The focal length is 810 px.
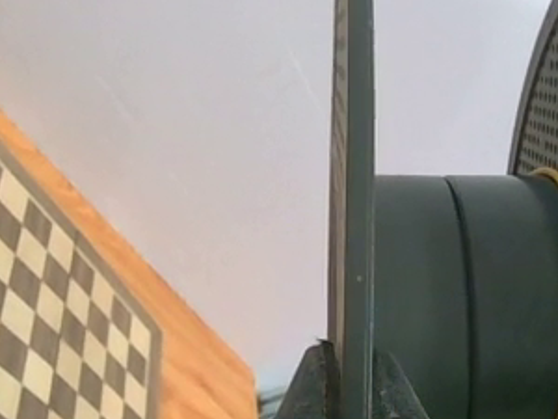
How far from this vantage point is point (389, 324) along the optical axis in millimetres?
145

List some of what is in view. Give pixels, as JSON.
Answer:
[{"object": "thin flange", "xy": [358, 101]}]

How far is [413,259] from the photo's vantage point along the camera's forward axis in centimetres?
15.2

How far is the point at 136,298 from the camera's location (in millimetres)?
735

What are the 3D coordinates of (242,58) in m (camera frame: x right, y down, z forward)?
(-0.027, -0.122, 0.676)

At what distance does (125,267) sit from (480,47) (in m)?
0.39

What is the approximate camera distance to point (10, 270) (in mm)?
565

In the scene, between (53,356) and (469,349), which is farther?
(53,356)

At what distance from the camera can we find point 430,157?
0.79m

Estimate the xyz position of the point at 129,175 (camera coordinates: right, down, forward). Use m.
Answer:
(-0.134, -0.029, 0.757)

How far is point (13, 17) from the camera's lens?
2.052ft

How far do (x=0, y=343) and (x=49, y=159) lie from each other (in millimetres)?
243

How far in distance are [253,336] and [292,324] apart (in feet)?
0.16

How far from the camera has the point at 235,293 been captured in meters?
0.91

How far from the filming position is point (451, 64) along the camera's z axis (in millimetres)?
703

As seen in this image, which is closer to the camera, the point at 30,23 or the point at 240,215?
the point at 30,23

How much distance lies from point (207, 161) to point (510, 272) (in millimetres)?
614
